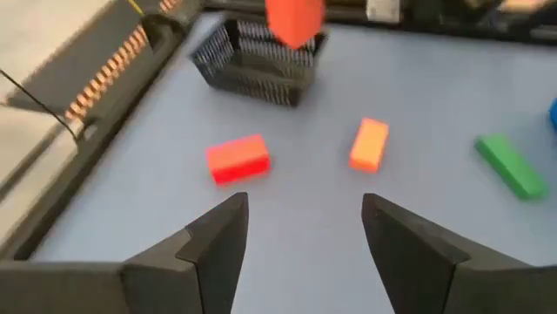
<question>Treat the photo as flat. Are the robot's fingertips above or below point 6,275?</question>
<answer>The robot's fingertips appear above point 6,275 in the photo.</answer>
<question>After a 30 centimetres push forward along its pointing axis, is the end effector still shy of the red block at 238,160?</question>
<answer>No</answer>
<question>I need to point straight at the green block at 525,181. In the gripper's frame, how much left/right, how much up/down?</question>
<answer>The alignment correction needed for the green block at 525,181 in the gripper's frame is 23.6 centimetres right and 6.2 centimetres down.</answer>
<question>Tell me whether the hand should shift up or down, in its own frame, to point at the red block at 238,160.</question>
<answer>In gripper coordinates, the vertical direction toward the red block at 238,160 is down.</answer>
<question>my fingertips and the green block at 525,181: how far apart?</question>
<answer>The Euclidean distance from the gripper fingertips to the green block at 525,181 is 29.3 centimetres.</answer>
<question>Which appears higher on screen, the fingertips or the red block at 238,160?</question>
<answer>In the image, the red block at 238,160 appears higher than the fingertips.</answer>
